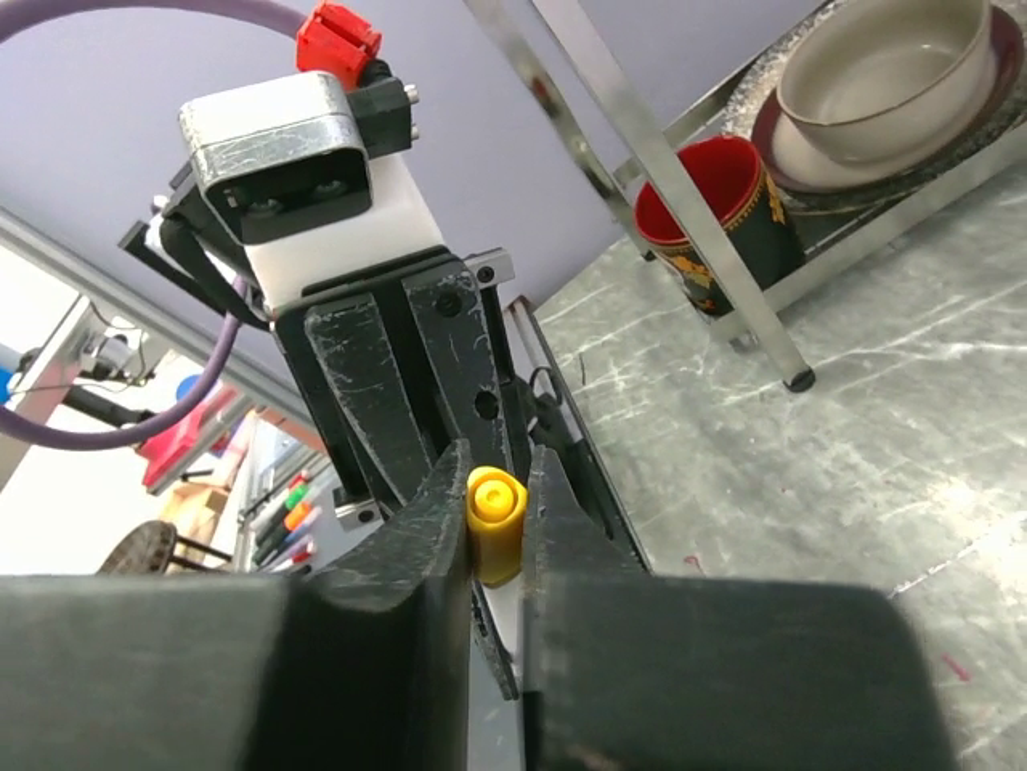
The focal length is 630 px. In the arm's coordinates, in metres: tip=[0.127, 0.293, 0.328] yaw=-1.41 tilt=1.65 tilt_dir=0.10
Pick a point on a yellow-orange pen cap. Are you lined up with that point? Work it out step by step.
Yellow-orange pen cap: at (493, 524)
Going straight down, the gripper lands at: (907, 763)
Gap right in the picture ≈ 0.014 m, after correcting for the viewing angle (in raw pixels, the point is left of the landing spot)
Gap up in the picture ≈ -0.032 m, after correcting for the viewing angle (in raw pixels, the point is above the landing spot)
Picture right, in the arm's axes = (cos(yaw), sin(yaw)) = (cos(-1.41), sin(-1.41)) = (0.160, -0.987)
Picture up, in the arm's axes = (-sin(yaw), cos(yaw)) = (0.987, 0.160)
Move = gap right · picture right + gap up · picture up = 0.014 · (0.160, -0.987) + (-0.032) · (0.987, 0.160) = (-0.029, -0.019) m
Goal = tip + move = (0.127, 0.293) + (-0.029, -0.019) = (0.098, 0.274) m
Length of the move = √((-0.029)² + (-0.019)²) = 0.035 m
Lined up (within 0.02 m)? 0.035 ≥ 0.02, so no
